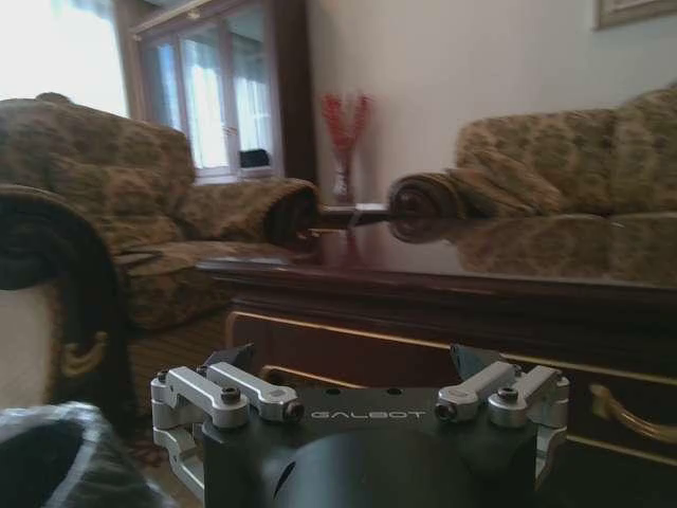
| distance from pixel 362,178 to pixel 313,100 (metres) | 0.70 |
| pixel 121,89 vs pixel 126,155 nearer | pixel 126,155 |
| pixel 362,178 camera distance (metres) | 2.93 |
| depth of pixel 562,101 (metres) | 2.20 |
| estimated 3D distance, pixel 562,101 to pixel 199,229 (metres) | 1.99 |
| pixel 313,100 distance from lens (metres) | 3.03 |
